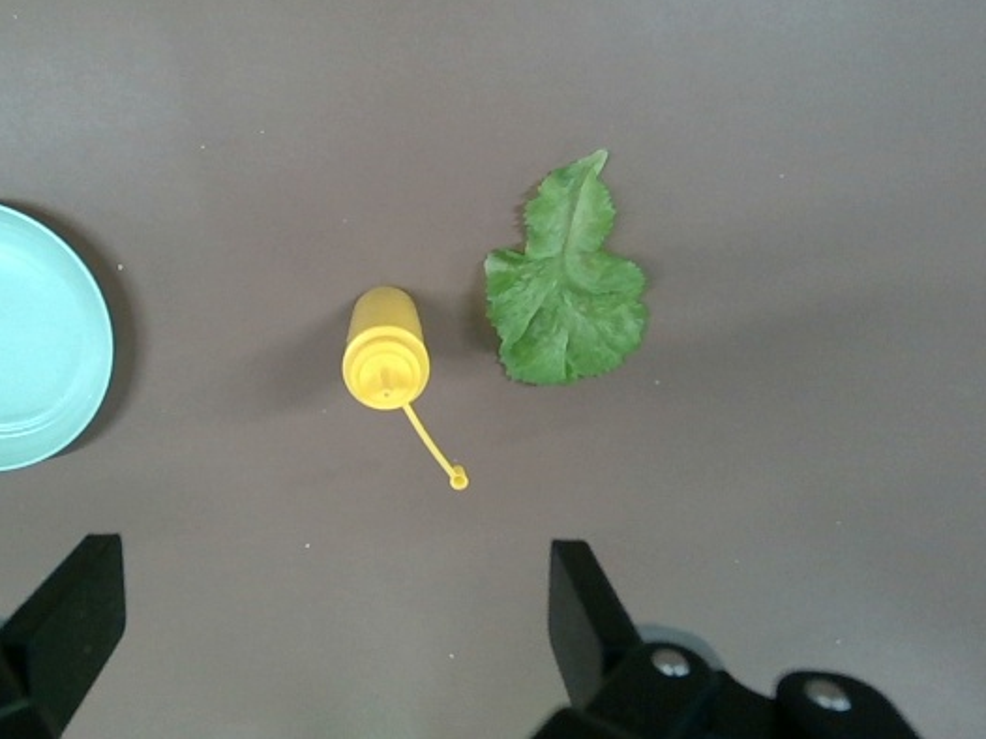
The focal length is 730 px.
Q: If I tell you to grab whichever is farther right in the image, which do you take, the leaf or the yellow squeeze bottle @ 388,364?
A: The leaf
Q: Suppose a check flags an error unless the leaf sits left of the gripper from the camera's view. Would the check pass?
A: No
